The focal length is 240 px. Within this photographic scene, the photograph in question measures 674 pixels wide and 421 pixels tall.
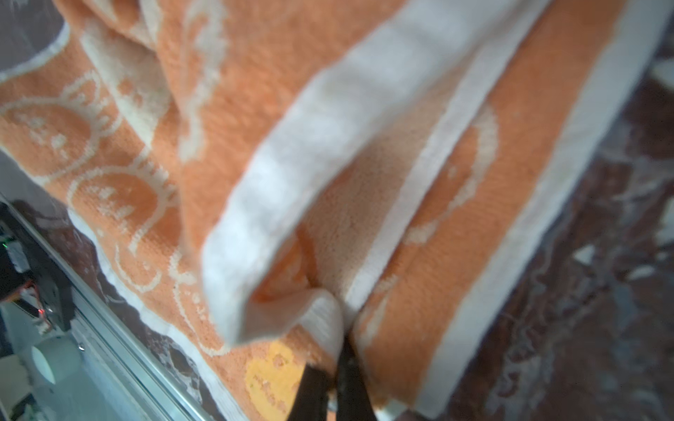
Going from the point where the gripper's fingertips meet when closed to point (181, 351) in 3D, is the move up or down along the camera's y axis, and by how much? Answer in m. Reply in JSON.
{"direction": "down", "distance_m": 0.040}

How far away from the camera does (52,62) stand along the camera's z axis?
12.1 centimetres

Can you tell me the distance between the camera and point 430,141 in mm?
63

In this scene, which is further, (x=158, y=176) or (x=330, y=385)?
(x=158, y=176)

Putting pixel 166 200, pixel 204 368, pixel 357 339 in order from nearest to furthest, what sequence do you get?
pixel 357 339
pixel 166 200
pixel 204 368

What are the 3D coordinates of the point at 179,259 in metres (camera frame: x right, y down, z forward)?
(-0.068, 0.020, 0.108)

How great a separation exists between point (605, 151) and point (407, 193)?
0.137ft

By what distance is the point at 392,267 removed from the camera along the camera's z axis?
7.6cm

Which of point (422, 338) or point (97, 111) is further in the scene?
point (97, 111)

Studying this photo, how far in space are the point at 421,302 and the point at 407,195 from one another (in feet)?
0.099

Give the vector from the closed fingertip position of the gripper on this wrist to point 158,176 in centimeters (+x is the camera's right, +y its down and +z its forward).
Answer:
(-8.3, -6.7, 2.3)

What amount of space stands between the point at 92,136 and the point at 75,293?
22.5 cm

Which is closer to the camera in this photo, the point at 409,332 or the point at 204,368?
the point at 409,332

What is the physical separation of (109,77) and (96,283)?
0.205 meters

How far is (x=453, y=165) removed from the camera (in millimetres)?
63

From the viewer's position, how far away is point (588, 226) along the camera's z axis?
5.6cm

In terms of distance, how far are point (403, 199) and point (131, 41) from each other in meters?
0.116

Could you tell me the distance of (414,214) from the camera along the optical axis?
7.0 cm

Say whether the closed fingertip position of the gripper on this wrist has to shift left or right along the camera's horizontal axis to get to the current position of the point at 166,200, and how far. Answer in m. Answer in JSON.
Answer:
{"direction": "left", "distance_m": 0.078}

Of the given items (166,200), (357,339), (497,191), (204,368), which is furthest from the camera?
(204,368)

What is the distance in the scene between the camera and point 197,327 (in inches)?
4.95

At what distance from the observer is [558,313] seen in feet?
0.203

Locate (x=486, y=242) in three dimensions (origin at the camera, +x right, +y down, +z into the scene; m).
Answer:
(0.042, 0.008, 0.063)

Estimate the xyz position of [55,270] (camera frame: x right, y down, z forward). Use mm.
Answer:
(-286, 57, 248)

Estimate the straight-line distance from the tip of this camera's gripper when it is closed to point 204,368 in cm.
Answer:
9.7

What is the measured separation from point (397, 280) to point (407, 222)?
0.058 feet

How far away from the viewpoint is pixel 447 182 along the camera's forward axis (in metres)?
0.065
